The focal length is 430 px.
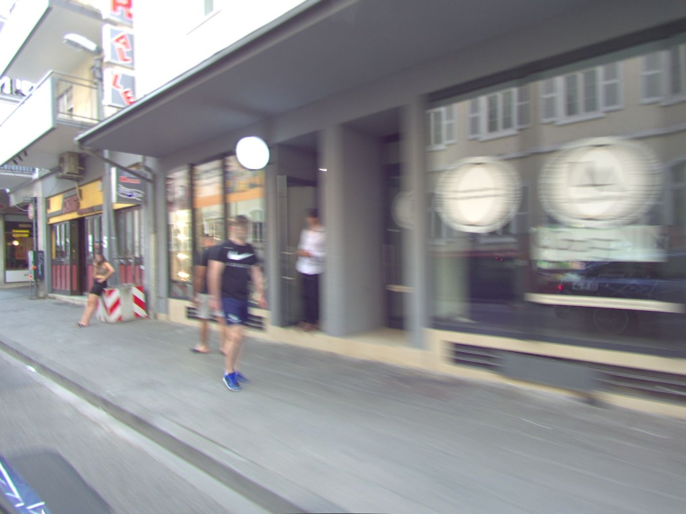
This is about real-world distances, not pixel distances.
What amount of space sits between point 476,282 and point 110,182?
10.6 meters

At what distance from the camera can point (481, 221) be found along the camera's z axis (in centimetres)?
453

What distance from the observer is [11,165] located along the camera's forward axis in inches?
543

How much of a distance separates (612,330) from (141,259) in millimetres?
9738

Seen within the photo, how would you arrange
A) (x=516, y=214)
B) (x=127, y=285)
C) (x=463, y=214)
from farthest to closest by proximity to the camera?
(x=127, y=285)
(x=463, y=214)
(x=516, y=214)

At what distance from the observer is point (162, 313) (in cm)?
927

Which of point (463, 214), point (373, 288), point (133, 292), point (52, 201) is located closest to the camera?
point (463, 214)

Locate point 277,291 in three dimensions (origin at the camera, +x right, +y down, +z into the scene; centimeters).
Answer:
(-102, 53, 671)

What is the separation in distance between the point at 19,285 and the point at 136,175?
60.3 ft

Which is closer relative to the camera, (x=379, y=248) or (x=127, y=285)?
(x=379, y=248)

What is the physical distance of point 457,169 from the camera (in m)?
4.70

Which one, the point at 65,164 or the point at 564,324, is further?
the point at 65,164

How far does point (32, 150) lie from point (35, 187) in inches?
208

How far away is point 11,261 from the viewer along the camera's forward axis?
22.2 m

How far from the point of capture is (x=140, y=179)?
30.5 ft

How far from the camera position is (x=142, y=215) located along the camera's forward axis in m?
10.4

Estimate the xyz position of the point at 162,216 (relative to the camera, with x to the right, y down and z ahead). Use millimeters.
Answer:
(-3930, -850, 9284)

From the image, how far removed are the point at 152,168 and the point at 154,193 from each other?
0.59m

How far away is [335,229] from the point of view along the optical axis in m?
5.83

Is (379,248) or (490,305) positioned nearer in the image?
(490,305)

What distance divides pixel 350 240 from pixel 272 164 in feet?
6.17

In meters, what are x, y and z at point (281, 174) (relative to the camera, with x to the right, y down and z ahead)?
(-0.98, -1.28, 6.83)

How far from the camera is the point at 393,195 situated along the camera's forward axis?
22.0 feet
